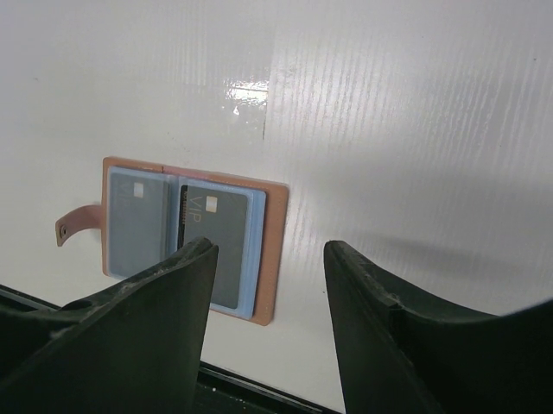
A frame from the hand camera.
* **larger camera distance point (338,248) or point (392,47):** Point (392,47)
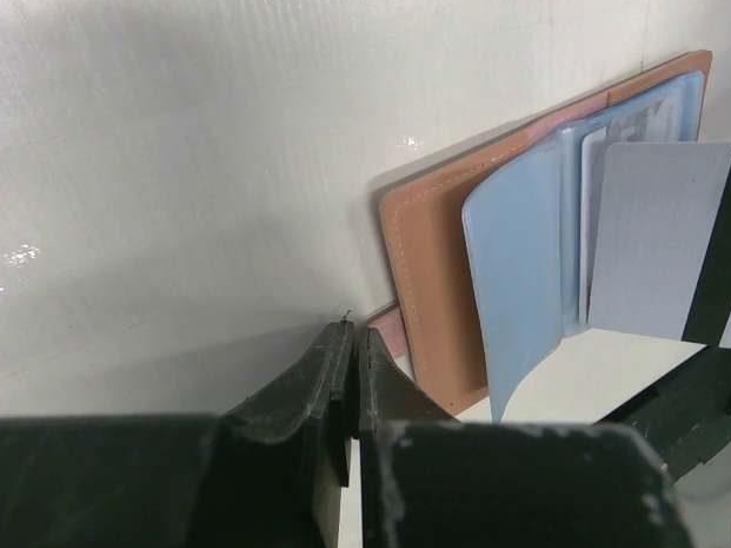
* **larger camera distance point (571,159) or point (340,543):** Point (340,543)
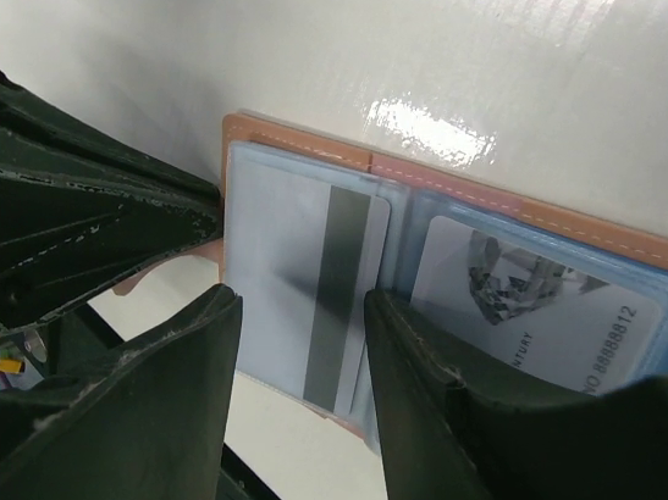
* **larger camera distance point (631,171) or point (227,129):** Point (227,129)
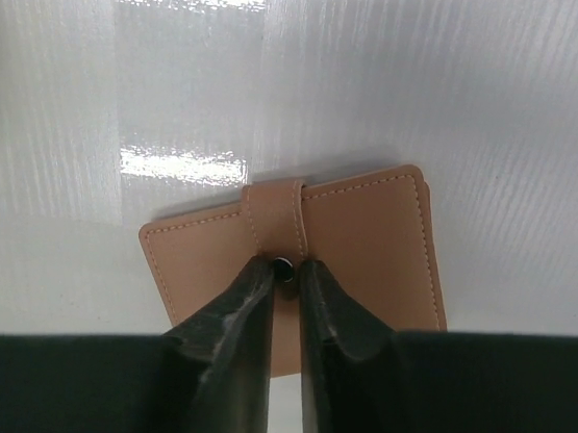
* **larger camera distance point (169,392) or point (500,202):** Point (500,202)
